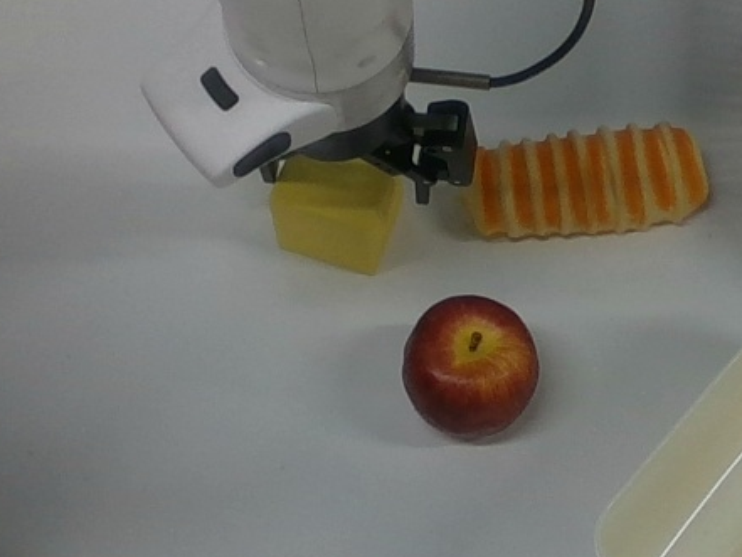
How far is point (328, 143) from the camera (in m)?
0.755
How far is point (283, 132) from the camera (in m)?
0.697
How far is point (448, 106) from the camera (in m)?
0.804
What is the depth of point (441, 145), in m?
0.802
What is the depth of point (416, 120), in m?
0.805
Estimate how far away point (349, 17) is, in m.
0.617
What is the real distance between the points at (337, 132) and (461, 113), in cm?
9.0
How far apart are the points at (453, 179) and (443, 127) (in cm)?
5.1
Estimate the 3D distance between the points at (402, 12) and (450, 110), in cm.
13.1
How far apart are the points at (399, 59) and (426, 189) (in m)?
0.181
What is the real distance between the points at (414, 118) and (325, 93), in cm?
13.0
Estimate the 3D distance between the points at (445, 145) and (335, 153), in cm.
6.5
